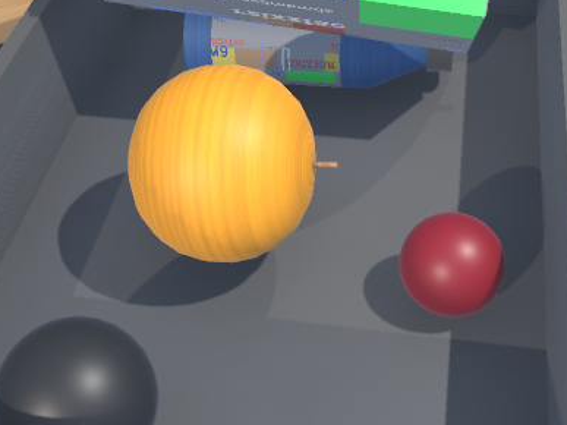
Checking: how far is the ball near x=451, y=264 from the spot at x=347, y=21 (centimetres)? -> 13.6
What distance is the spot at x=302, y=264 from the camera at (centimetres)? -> 42.1
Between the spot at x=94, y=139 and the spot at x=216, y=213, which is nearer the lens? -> spot at x=216, y=213
